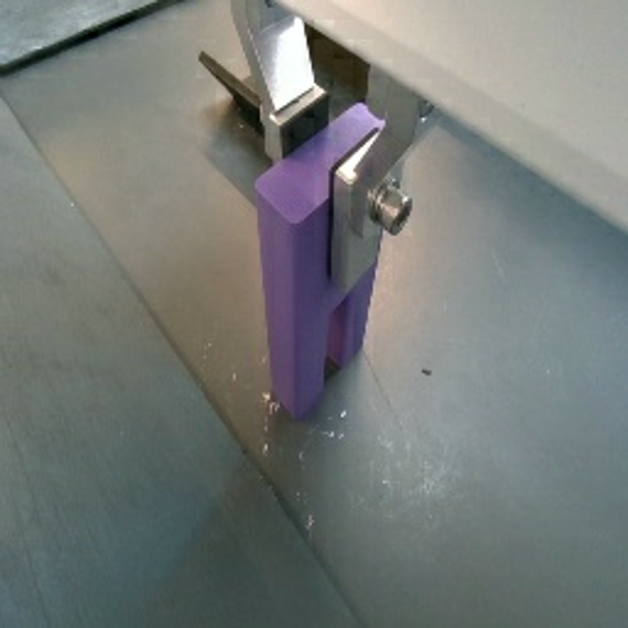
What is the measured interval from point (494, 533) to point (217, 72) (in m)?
0.276

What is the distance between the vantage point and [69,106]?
1.040 feet

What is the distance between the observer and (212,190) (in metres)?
0.270

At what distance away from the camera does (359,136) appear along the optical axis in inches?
5.29

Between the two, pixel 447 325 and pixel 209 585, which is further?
pixel 447 325

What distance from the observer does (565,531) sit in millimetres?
169

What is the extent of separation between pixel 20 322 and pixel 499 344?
229mm

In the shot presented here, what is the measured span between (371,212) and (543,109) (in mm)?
57

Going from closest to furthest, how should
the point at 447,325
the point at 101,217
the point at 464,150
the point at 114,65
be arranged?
the point at 447,325 < the point at 101,217 < the point at 464,150 < the point at 114,65

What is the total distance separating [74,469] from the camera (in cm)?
11.9

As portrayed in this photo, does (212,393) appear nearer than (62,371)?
No

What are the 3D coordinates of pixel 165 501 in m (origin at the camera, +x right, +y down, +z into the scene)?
(-0.049, 0.048, 0.131)

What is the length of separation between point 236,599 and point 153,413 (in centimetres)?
6.6

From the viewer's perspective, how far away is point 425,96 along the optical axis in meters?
0.073

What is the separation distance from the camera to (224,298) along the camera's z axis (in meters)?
0.226

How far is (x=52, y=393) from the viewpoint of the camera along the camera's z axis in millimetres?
134

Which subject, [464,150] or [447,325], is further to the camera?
[464,150]

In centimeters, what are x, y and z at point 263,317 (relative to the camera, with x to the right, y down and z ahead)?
(-2.5, 0.2, 22.0)

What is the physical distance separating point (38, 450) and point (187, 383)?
0.235ft

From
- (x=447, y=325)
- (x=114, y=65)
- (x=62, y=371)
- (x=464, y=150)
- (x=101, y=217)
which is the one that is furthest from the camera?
(x=114, y=65)

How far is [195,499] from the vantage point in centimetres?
13.9

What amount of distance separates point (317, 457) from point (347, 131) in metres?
0.111

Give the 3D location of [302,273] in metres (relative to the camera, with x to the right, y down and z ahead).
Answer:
(-0.001, -0.011, 0.133)
